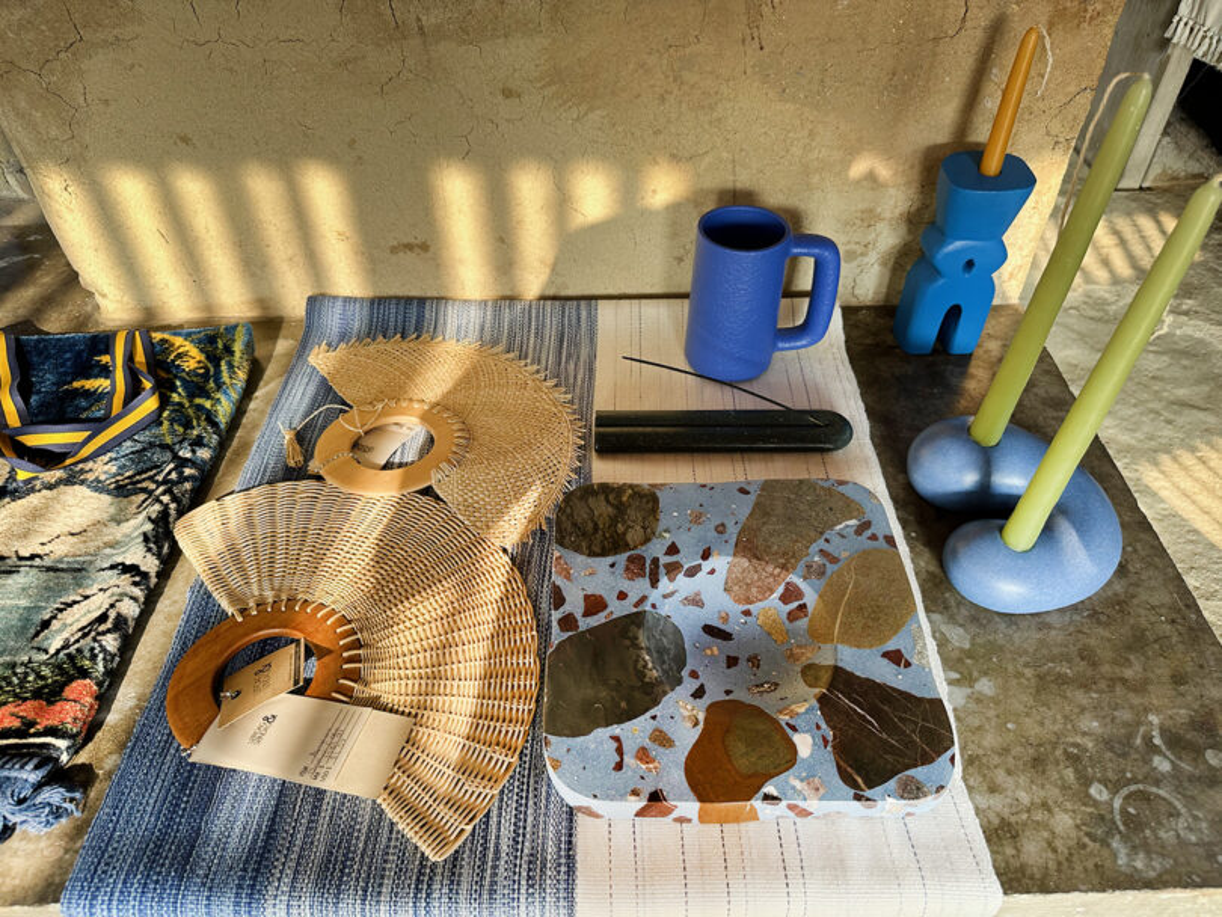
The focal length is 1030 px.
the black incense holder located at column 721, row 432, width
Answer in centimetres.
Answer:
Roughly 3.4 cm.
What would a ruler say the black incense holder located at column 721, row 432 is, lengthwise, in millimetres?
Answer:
Roughly 222 mm.
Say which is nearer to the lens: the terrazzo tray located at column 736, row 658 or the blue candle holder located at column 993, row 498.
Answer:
the terrazzo tray
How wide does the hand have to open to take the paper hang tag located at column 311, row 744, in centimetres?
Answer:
About 5.8 cm across.
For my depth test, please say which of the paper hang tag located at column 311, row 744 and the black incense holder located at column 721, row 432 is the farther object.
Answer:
It's the black incense holder.
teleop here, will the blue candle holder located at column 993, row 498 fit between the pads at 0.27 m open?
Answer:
Yes.
